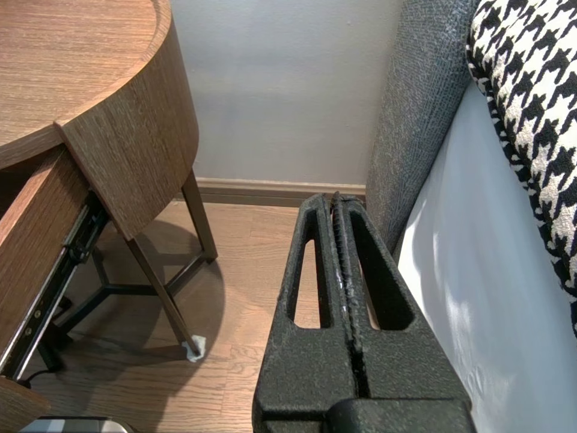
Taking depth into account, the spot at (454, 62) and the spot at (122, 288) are 682 mm apart.
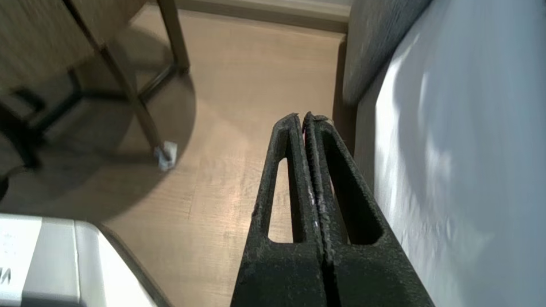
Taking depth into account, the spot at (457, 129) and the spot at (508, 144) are 57 mm apart.
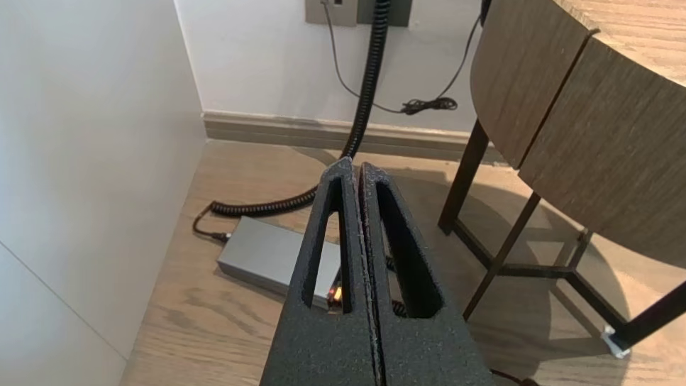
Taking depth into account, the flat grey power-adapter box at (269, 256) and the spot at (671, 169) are 576 mm apart.
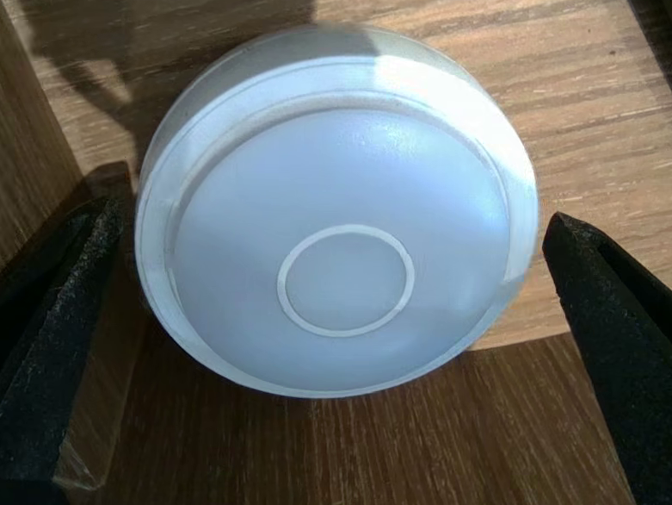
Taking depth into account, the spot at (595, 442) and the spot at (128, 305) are 143 mm apart.
